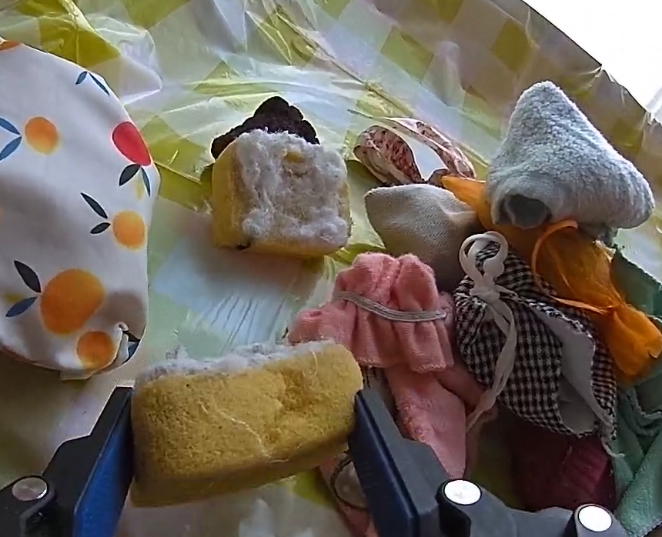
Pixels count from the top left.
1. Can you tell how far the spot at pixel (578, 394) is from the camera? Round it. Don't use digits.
eighteen centimetres
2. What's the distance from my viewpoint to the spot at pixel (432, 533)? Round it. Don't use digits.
seven centimetres
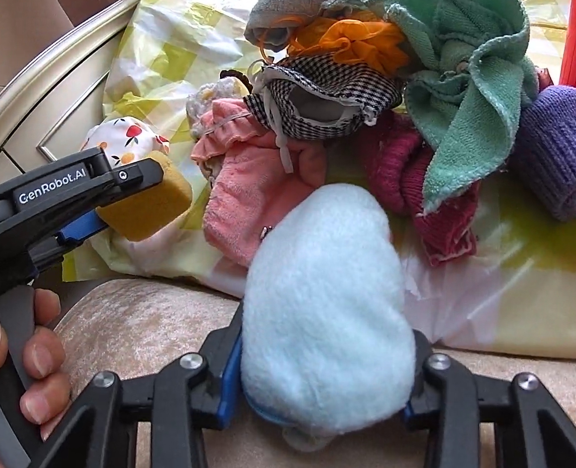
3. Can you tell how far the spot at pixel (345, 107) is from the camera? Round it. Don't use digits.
fifteen centimetres
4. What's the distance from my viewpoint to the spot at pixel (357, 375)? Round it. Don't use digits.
seven centimetres
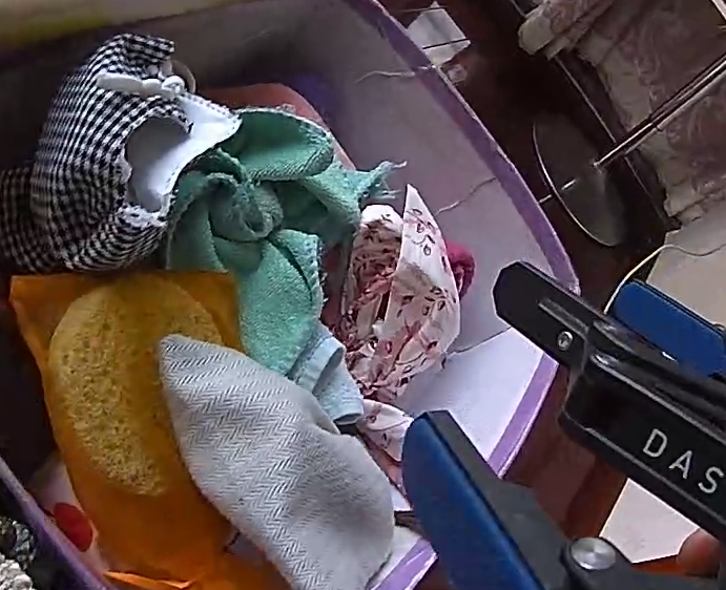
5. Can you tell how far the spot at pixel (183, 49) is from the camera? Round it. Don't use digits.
thirty centimetres
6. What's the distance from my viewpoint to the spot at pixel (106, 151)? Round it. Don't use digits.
eighteen centimetres
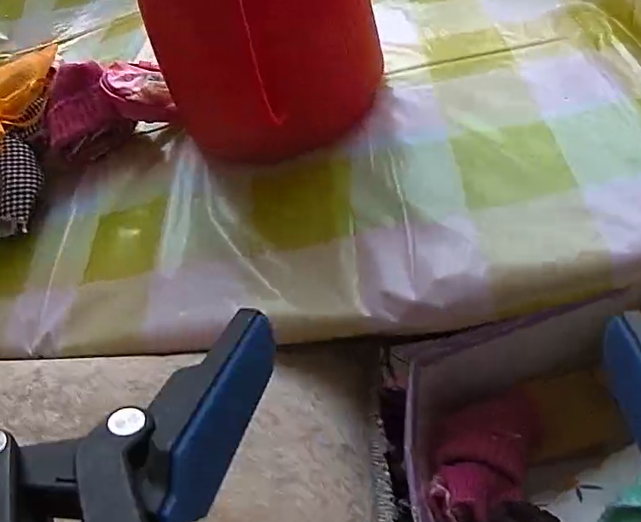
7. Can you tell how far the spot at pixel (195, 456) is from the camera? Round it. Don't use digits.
eight centimetres
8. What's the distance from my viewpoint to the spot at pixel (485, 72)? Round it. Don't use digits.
thirty centimetres
